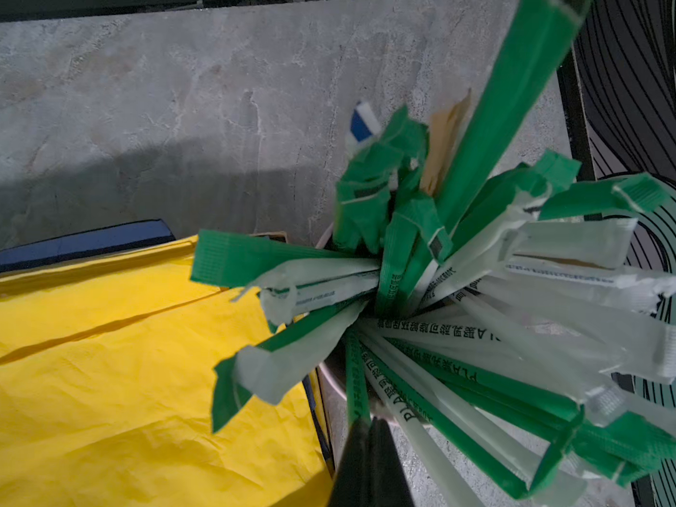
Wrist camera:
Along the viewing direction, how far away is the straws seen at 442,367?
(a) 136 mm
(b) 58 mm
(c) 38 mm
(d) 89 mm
a
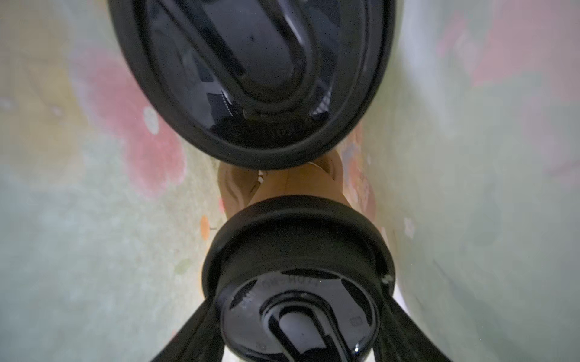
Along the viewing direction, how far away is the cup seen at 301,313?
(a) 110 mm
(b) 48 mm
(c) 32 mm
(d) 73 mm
d
